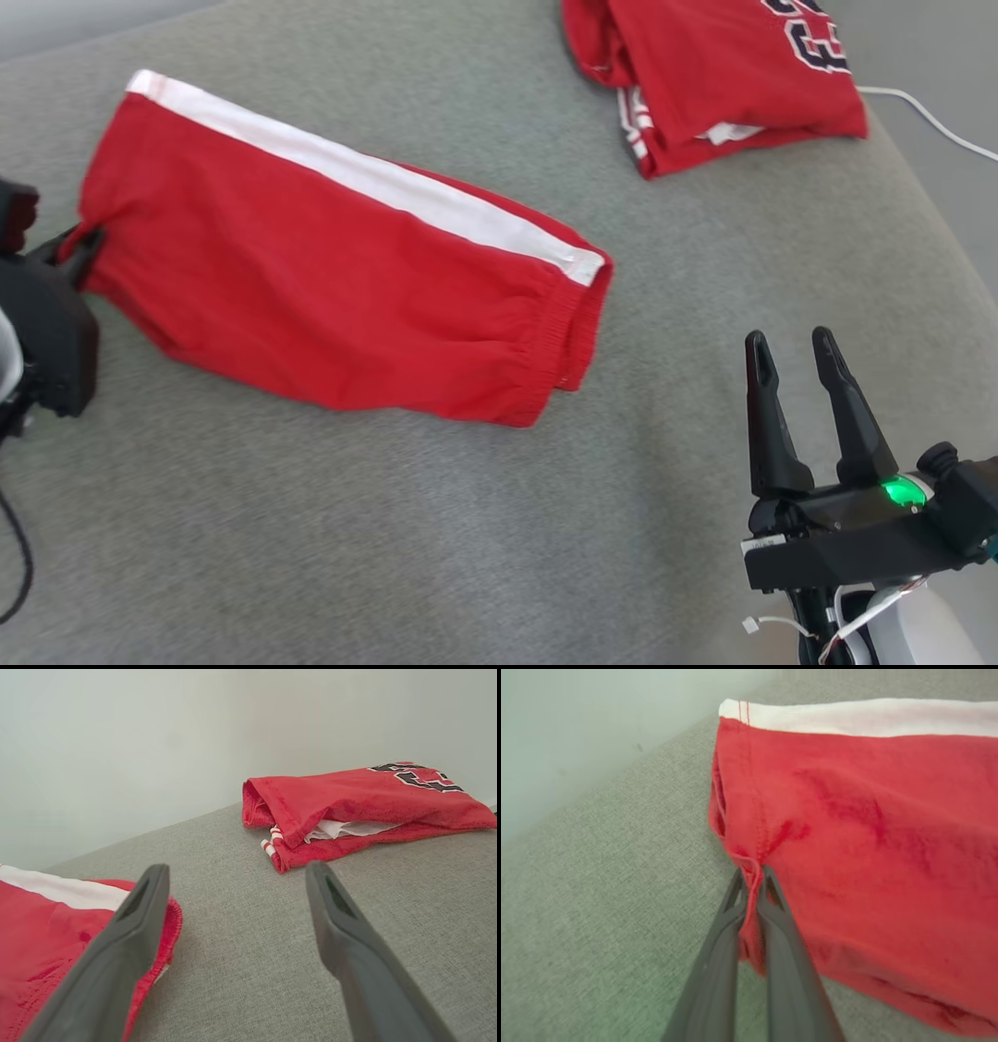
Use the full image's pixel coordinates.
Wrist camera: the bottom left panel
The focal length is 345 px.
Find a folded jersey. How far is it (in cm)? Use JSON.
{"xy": [361, 802], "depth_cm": 29.2}
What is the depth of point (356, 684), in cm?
60.8
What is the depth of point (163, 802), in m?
0.610
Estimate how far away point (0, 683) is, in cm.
47.9
